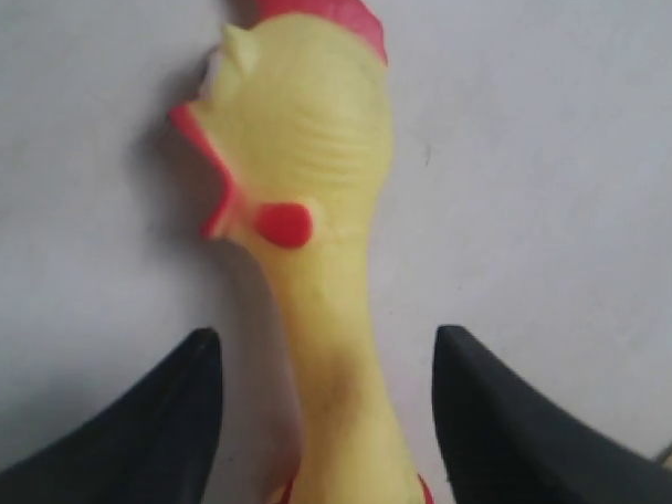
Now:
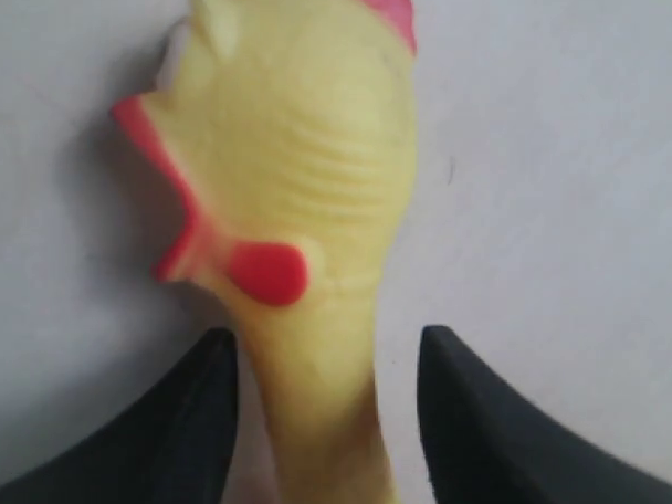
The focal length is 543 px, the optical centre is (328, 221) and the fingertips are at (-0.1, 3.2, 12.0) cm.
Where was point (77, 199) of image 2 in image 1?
[139, 183]
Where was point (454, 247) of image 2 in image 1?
[434, 218]
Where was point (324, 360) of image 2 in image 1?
[329, 291]
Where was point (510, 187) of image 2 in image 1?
[477, 168]
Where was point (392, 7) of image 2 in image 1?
[368, 31]
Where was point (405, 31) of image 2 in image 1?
[378, 48]
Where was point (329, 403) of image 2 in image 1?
[335, 325]
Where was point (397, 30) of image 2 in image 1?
[372, 47]
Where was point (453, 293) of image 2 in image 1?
[435, 256]
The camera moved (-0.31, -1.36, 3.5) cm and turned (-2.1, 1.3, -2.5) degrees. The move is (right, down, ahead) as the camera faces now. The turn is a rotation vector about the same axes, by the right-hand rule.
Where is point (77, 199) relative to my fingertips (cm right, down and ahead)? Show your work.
In image 1: (139, 183)
Lens distortion: small
Without the rotation = (139, 183) rotated by (2.1, -1.3, 2.5) degrees = (127, 154)
Disparity in x = 127 - 77 = 50 px
Pixels from centre = 127 - 328 = -201 px
Depth = (focal length · move right - pixels from centre · move ahead) / disparity = (543 · (-0.31) - (-201) · 3.5) / 50 = (-168.33 - (-703.5)) / 50 = 535.17 / 50 = 10.7 cm
Right of the camera = (x - centre x) · depth / focal length = (77 - 328) · 10.7 / 543 = -4.9 cm
Down from the camera = (y - centre y) · depth / focal length = (199 - 221) · 10.7 / 543 = -0.4 cm
Offset = (right, down, depth) - fingertips = (-4.9, -0.4, 10.7) - (-0.1, 3.2, 12.0) = (-4.8, -3.6, -1.3) cm
Would the fingertips close on that exact spot? no
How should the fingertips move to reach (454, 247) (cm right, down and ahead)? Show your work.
In image 1: (434, 218)
Lens distortion: small
Without the rotation = (434, 218) rotated by (2.1, -1.3, 2.5) degrees = (422, 202)
Disparity in y = 202 - 247 = -45 px
Pixels from centre = 202 - 221 = -19 px
Depth = (focal length · move down - pixels from centre · move ahead) / disparity = (543 · (-1.36) - (-19) · 3.5) / (-45) = (-738.48 - (-66.5)) / (-45) = -671.98 / (-45) = 14.9 cm
Right of the camera = (x - centre x) · depth / focal length = (454 - 328) · 14.9 / 543 = 3.5 cm
Down from the camera = (y - centre y) · depth / focal length = (247 - 221) · 14.9 / 543 = 0.7 cm
Offset = (right, down, depth) - fingertips = (3.5, 0.7, 14.9) - (-0.1, 3.2, 12.0) = (3.6, -2.5, 2.9) cm
Would the fingertips close on that exact spot? no
